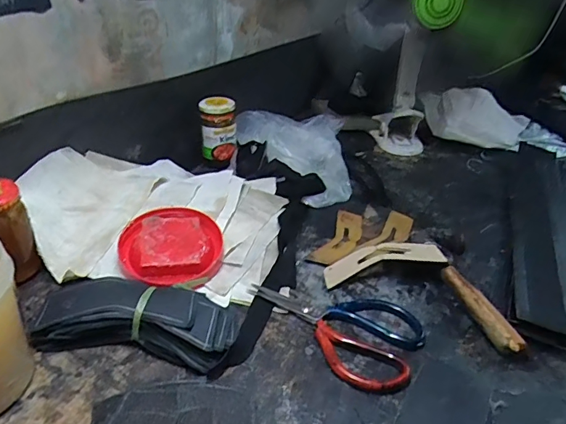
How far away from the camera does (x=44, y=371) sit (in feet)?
1.380

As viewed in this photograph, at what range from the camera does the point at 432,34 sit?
0.720 metres

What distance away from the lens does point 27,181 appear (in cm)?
57.8

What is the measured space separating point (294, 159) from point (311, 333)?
1.187 ft

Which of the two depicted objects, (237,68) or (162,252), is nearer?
(162,252)

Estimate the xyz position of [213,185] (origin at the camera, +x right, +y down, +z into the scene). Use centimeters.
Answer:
(-10.4, -3.9, 67.2)

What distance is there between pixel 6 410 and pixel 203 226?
277 mm

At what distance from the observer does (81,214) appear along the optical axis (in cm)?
59.5

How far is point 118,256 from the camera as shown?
0.531m

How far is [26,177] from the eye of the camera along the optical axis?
1.893ft

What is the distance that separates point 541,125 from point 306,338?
784 mm

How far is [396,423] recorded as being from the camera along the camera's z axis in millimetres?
387

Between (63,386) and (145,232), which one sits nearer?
(63,386)

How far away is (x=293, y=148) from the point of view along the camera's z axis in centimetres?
79.2

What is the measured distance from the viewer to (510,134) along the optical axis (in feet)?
3.042

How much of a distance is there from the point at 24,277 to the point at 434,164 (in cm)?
68.6

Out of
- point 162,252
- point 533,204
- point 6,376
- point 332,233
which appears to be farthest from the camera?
point 533,204

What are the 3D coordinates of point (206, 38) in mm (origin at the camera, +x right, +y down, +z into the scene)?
(-128, -290, 751)

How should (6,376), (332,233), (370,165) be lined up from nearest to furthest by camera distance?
(6,376)
(332,233)
(370,165)

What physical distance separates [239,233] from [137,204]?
147mm

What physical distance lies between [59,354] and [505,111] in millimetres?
924

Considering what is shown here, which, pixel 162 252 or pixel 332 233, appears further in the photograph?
pixel 332 233

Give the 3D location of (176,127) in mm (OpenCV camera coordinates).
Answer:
(-176, -140, 741)
